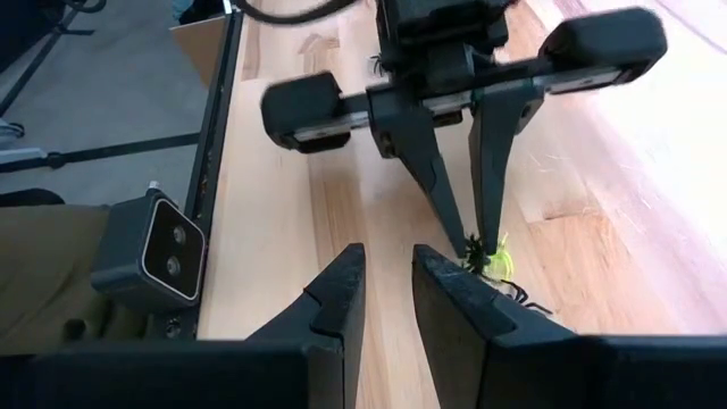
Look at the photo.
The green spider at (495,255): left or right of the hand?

Right

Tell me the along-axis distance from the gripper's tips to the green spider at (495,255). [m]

0.075m

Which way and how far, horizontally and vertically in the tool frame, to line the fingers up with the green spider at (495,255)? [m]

0.060m to the right, then 0.038m down

